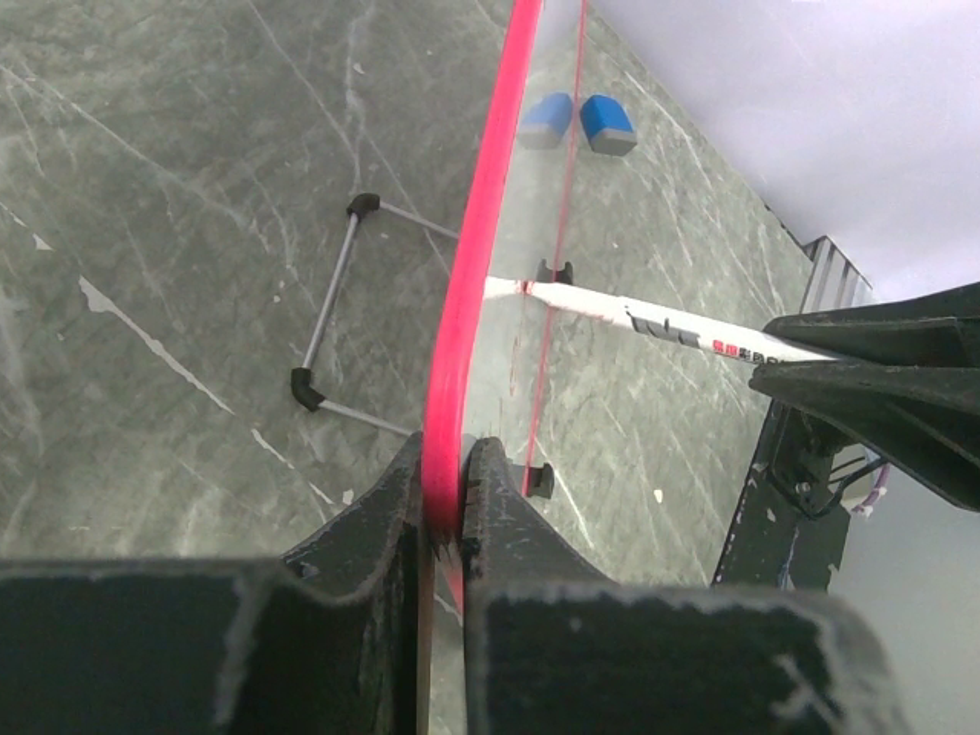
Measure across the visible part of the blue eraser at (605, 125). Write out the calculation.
True size ≈ 5.9 cm
Endpoints: (592, 95), (619, 155)
Size in pixels = √((619 - 592)² + (155 - 95)²) = 66 px
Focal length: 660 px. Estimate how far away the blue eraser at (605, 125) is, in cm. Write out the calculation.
Depth = focal length · true size / size in pixels = 660 · 5.9 / 66 = 59.0 cm
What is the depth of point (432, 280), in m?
0.450
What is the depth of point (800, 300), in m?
0.719
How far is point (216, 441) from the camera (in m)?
0.337
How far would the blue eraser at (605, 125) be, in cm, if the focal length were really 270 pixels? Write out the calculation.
Depth = focal length · true size / size in pixels = 270 · 5.9 / 66 = 24.1 cm
